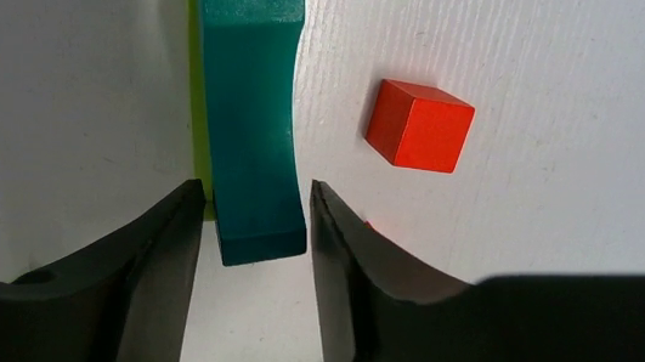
**If the teal block at (253,21) were knocked directly away from the red cube at (419,124), would it slide toward the left or right edge of the picture?**
Left.

**Suppose you tipped the photo onto its side so its top edge faced right. Which of the red cube at (419,124) or the teal block at (253,21) would sit nearer the right edge?**
The teal block.

**Suppose you tipped the photo onto its side so its top edge faced right. Which of the red cube at (419,124) or the teal block at (253,21) would sit nearer the right edge?**
The teal block.

**If the arm must stay on the far side of the teal block at (253,21) from the red cube at (419,124), which side of the teal block at (253,21) should it be on, right or left?**
Left.

